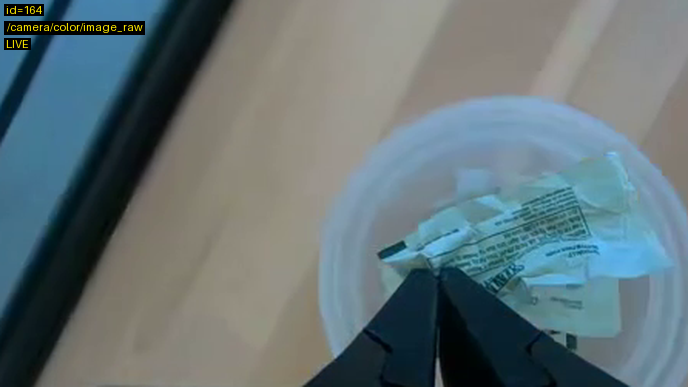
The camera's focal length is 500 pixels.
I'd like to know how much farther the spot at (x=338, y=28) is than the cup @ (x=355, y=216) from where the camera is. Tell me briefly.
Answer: Roughly 0.069 m.
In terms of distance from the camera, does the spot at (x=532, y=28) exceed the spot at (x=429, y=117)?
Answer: yes
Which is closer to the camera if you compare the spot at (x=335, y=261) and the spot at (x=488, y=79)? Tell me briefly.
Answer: The spot at (x=335, y=261), by the look of it.
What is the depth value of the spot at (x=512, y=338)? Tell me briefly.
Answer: Roughly 0.071 m.
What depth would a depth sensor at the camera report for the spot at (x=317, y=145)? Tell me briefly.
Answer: Roughly 0.219 m from the viewpoint.
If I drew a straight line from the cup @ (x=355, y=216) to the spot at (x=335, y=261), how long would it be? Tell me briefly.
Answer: I get 0.015 m.
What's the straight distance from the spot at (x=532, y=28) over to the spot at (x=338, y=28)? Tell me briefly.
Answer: Around 0.083 m.
